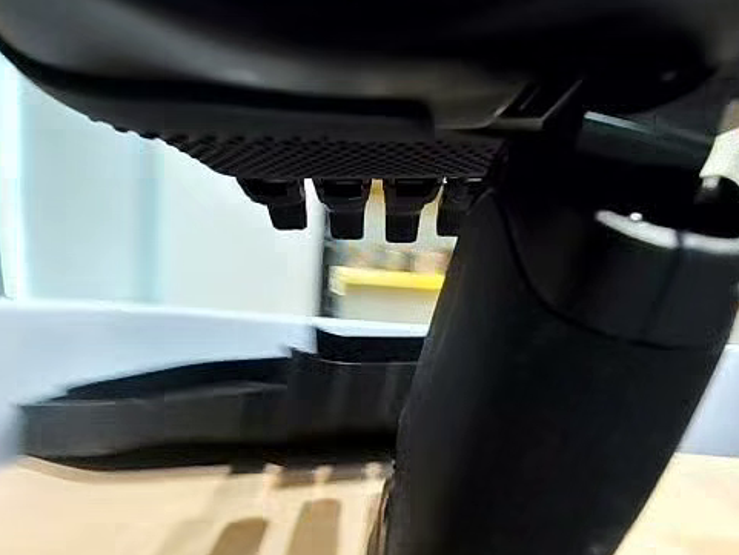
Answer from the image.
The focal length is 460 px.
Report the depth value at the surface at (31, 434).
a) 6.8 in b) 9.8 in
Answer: b) 9.8 in
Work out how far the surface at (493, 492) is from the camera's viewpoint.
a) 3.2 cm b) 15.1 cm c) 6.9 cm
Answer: c) 6.9 cm
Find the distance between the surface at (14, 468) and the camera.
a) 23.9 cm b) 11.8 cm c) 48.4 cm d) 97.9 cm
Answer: a) 23.9 cm
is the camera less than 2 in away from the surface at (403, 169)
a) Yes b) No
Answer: b) No
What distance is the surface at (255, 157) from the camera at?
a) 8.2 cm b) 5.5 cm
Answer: a) 8.2 cm
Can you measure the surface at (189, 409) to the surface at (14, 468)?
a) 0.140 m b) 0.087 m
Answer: b) 0.087 m
